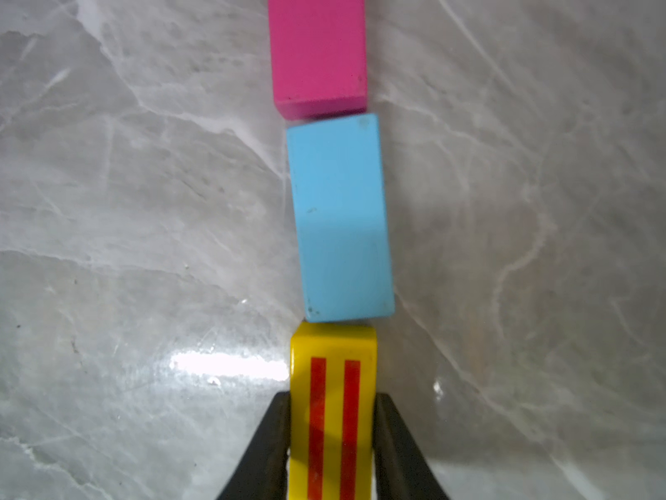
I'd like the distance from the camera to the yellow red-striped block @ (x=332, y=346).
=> Approximately 0.089 m.
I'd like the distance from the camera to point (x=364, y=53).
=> Approximately 0.081 m.
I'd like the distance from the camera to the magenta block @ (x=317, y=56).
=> Approximately 0.082 m.
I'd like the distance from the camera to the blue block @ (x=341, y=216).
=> Approximately 0.087 m.
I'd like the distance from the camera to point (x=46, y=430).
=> Approximately 0.120 m.
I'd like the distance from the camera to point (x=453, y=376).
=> Approximately 0.102 m.
